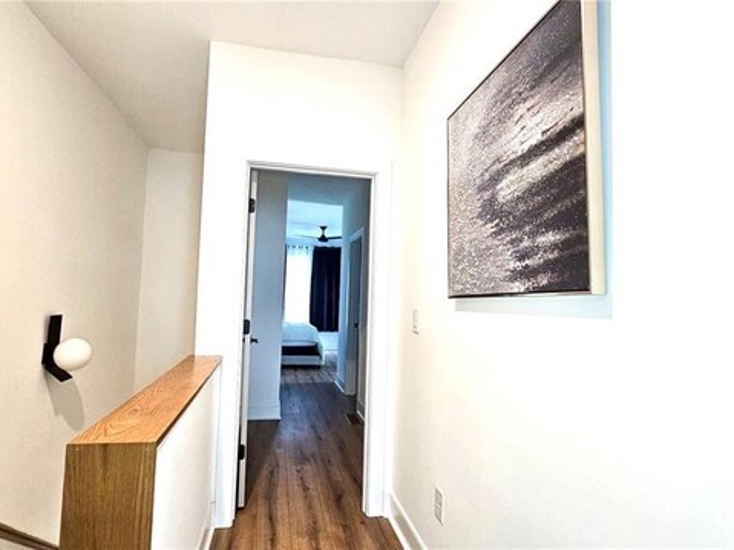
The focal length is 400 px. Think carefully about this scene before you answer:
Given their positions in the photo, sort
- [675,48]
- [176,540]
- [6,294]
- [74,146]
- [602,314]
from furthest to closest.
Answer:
[74,146] > [6,294] > [176,540] > [602,314] > [675,48]

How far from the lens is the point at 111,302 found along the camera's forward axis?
3.00 meters

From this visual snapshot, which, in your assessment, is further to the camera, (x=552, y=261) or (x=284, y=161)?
(x=284, y=161)

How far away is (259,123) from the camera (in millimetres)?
2207

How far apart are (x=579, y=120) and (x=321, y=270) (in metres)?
8.12

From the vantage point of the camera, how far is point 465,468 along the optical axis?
5.07 ft

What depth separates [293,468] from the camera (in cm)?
286

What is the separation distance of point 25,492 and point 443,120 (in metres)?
2.80

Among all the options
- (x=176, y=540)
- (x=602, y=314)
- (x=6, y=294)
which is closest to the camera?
(x=602, y=314)

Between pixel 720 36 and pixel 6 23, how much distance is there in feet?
8.50

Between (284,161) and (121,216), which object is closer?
(284,161)

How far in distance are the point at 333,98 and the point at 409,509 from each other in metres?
2.25

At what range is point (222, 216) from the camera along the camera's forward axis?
2143mm

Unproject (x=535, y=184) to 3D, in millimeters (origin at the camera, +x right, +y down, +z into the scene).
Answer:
(448, -243, 1120)

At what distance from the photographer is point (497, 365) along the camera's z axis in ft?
4.48

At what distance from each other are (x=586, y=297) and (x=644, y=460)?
0.36 meters

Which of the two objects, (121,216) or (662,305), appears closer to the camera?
(662,305)

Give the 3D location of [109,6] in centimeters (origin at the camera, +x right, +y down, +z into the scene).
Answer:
(-126, -131, 189)

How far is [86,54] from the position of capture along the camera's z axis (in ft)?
7.45

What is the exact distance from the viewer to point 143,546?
0.87m

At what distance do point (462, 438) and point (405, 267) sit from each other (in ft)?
3.18

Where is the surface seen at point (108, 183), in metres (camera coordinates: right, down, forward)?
(-1.94, -0.69, 2.88)

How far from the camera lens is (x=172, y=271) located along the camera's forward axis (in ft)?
12.3
